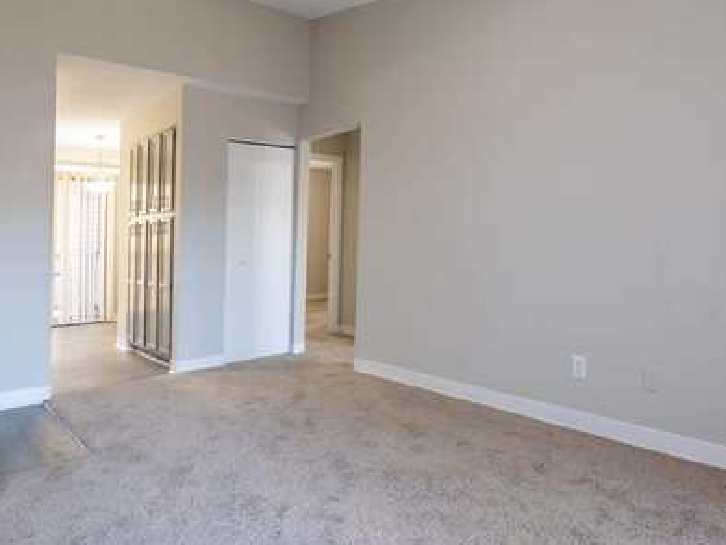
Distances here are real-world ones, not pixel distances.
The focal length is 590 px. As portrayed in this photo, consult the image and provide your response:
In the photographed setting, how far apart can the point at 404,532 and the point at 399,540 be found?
0.21ft

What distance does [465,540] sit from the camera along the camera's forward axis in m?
2.31

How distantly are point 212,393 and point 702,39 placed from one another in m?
3.65

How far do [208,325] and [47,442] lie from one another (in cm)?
181

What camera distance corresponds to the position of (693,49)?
3141 millimetres

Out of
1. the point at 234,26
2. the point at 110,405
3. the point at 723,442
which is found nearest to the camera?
the point at 723,442

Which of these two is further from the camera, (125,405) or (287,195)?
(287,195)

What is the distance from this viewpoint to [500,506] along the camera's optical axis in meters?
2.59

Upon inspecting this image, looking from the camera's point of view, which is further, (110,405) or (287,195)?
(287,195)

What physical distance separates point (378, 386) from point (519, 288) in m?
1.31

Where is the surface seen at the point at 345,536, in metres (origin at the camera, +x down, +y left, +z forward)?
(0.99, 0.07, 2.29)

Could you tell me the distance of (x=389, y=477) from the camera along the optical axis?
9.35 ft

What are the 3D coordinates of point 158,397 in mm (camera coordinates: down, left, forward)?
(844, 1399, 4004)

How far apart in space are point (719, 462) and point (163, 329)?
156 inches

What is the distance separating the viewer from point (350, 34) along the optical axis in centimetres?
484

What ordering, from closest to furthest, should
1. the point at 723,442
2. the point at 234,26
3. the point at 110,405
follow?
the point at 723,442 → the point at 110,405 → the point at 234,26

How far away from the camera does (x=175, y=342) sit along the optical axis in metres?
4.70

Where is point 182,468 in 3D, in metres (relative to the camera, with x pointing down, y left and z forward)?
(0.94, 0.88, 2.87)

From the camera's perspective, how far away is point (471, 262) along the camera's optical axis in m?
4.14

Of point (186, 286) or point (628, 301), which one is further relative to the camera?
point (186, 286)

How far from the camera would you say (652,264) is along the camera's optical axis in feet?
11.0

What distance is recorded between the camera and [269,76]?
489 centimetres

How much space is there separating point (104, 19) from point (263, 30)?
1363 millimetres
